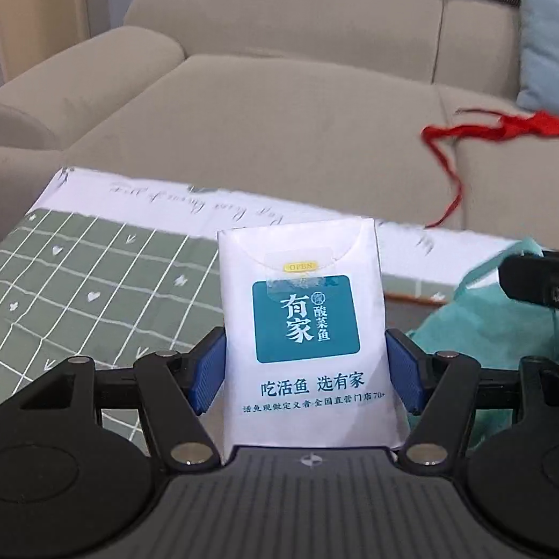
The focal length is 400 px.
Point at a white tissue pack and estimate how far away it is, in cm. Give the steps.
Position in the image: (307, 369)
Edge pixels: (227, 338), (383, 332)
Apparent size = sqrt((383 - 227)**2 + (338 - 332)**2) = 156 px
Physical size ~ 5.2 cm
Distance from the camera = focal length * physical size / apparent size = 400 * 5.2 / 156 = 13.3 cm
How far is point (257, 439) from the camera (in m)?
0.118
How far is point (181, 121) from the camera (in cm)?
69.7
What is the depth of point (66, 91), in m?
0.696
